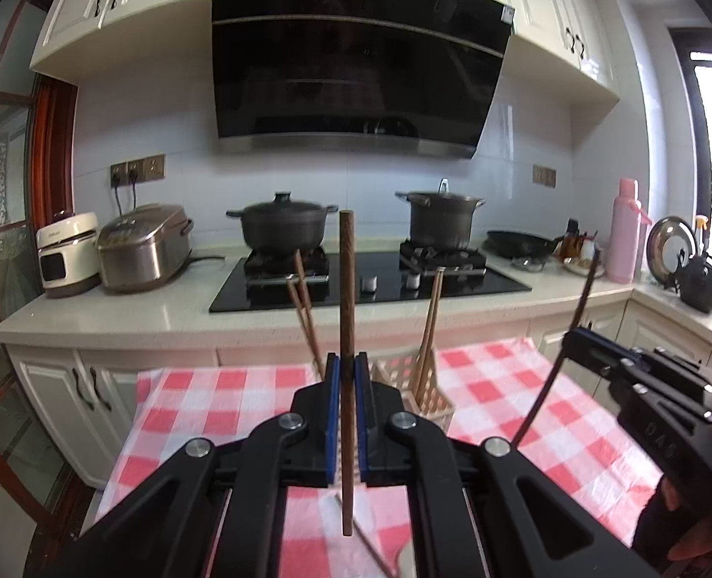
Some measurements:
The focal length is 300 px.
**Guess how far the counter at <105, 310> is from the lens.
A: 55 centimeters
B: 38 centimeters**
A

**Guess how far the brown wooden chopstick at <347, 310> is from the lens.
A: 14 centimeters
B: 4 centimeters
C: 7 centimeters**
A

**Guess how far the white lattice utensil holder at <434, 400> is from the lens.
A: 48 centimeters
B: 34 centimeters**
B

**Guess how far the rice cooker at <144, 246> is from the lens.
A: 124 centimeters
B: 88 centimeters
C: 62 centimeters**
C

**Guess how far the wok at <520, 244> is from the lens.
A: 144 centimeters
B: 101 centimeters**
B

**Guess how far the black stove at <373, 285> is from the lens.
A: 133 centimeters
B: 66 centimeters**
B

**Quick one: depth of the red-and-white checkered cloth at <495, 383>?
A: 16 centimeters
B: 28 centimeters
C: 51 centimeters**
C

